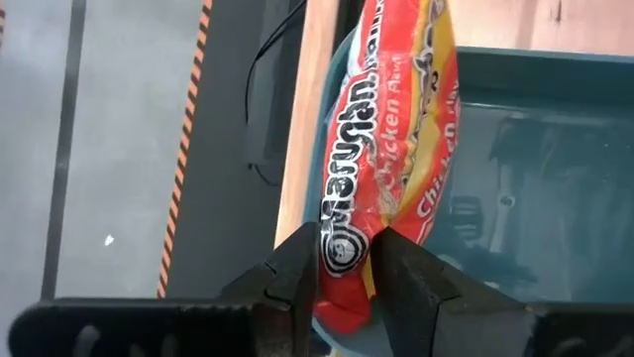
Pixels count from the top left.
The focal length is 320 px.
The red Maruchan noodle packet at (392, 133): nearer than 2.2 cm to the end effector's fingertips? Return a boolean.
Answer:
false
